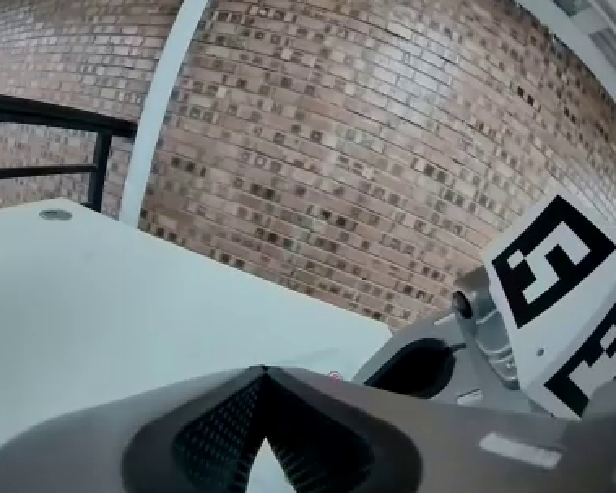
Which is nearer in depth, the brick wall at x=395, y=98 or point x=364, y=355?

point x=364, y=355

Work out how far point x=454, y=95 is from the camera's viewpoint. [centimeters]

I'd say 96.0 centimeters.

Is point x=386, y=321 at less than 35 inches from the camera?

No

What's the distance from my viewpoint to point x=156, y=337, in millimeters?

The depth is 235 millimeters.

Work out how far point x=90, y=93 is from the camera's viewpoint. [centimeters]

Close to 86.7 centimeters.

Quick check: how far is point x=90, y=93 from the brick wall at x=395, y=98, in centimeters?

The distance is about 153.1 centimeters.

